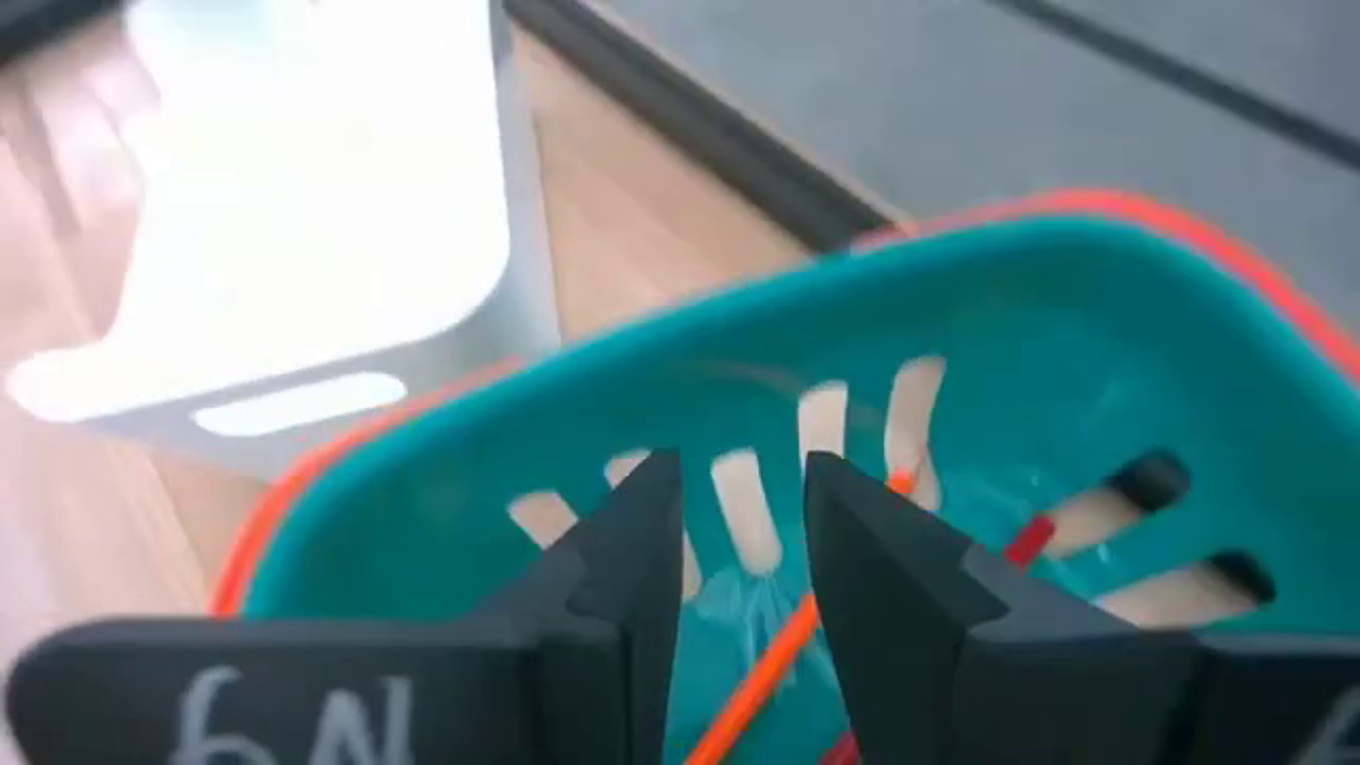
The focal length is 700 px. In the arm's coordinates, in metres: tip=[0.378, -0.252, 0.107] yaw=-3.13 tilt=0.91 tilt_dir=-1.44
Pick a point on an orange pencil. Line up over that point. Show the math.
Orange pencil: pixel (778, 649)
Spot straight below the gripper: (771, 635)
Offset right in the image ≈ 0.001 m
Offset up in the image ≈ -0.004 m
Image right, in the arm's axes = (cos(yaw), sin(yaw)) = (cos(-3.13), sin(-3.13)) = (-1.000, -0.012)
Image up, in the arm's axes = (-sin(yaw), cos(yaw)) = (0.012, -1.000)
Move = offset right · image right + offset up · image up = 0.001 · (-1.000, -0.012) + (-0.004) · (0.012, -1.000) = (-0.001, 0.004) m
New position = tip + move = (0.378, -0.252) + (-0.001, 0.004) = (0.377, -0.248) m
Distance to move = √((-0.001)² + 0.004²) = 0.004 m
Lined up before the move (within 0.02 m)? 0.004 < 0.02, so yes
